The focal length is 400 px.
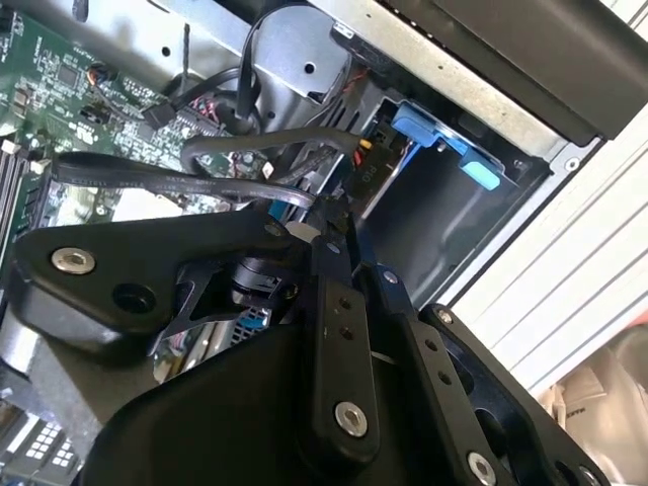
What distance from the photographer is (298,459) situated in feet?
0.201

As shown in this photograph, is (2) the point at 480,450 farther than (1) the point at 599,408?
No

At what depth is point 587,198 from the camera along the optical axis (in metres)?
0.328

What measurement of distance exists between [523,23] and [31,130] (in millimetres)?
317

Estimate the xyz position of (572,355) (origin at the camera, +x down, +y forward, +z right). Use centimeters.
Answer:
(11.8, 41.2, 25.9)

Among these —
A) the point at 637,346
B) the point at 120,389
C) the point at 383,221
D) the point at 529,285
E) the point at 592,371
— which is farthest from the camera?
the point at 637,346

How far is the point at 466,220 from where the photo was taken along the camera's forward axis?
196 millimetres

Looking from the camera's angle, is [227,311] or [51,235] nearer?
[51,235]

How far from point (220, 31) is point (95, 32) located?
0.139m

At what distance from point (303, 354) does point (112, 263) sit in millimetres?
40

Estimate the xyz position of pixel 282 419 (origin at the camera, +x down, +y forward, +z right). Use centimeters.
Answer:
(3.0, 6.7, -0.7)

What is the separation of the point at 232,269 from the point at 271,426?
4.8 centimetres

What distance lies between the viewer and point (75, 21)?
264 mm

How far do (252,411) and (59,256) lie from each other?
0.139 ft

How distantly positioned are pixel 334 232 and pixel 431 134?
0.180ft

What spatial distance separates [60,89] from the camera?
0.273 meters

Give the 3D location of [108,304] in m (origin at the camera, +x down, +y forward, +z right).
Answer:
(0.010, 0.065, -0.035)

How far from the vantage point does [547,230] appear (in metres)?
0.342

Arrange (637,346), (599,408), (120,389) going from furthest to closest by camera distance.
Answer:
(637,346)
(599,408)
(120,389)

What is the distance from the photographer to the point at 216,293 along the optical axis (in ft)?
0.340

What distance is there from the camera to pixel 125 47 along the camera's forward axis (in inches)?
10.71

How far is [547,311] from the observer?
384 millimetres

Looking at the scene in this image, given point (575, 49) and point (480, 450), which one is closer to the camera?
point (480, 450)
